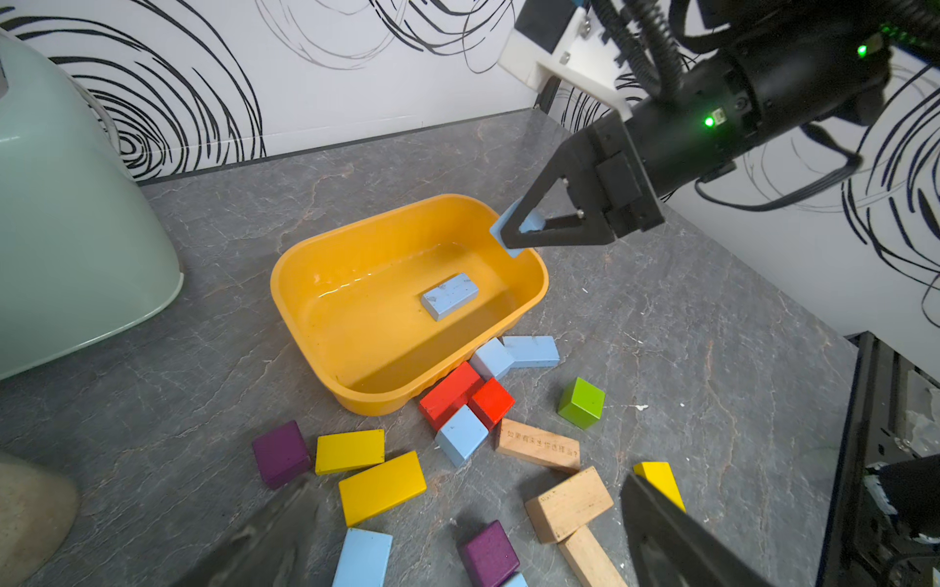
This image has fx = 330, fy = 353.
### With respect to the camera, is the blue block at (367, 547) moved farther or closer when it's brought to the yellow bin at (350, 280)?
Farther.

### Which lateral direction should the end effector move to line up with the yellow bin at (350, 280)?
Left.

### Moving the gripper left: does that take it toward the blue block at (367, 547)? (Y/N)
Y.

### is the cube at (282, 455) on the left or right of the robot's hand in this shot?
Left.

